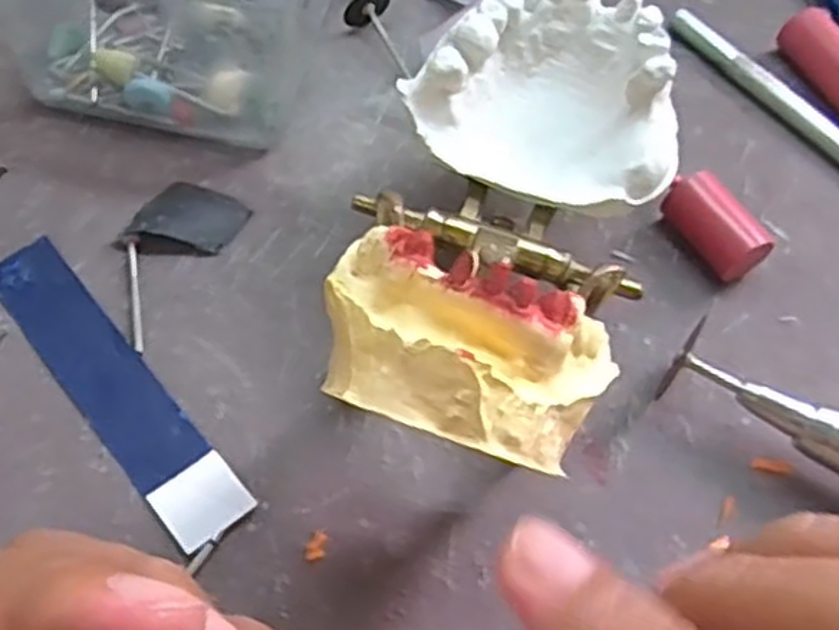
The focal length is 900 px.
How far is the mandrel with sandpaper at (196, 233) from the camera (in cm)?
26.1
